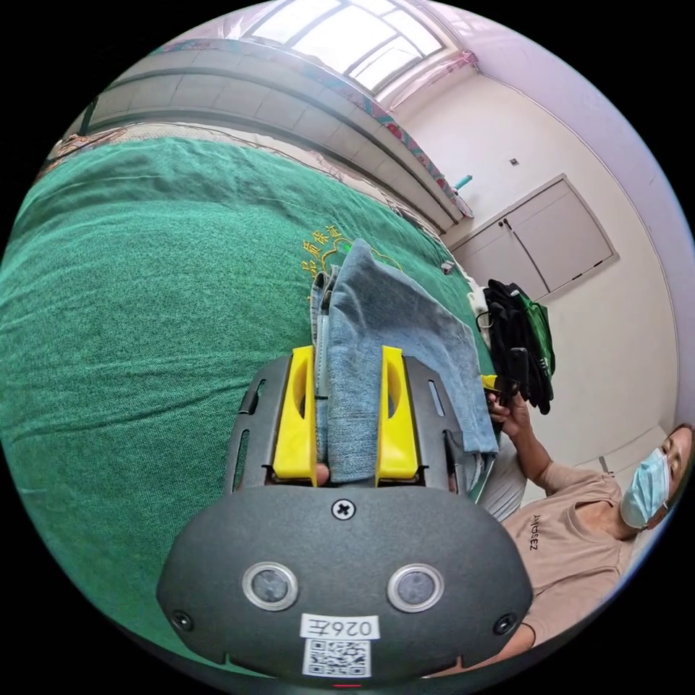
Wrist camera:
| more distant of the spot at (298, 342) / the spot at (190, 458) | The spot at (298, 342). |
| the spot at (214, 486) or the spot at (360, 182) farther away | The spot at (360, 182). |
| the spot at (439, 436) depth | 72mm. |
| range to the spot at (183, 273) | 136mm. |
| the spot at (340, 504) depth estimate | 48mm. |
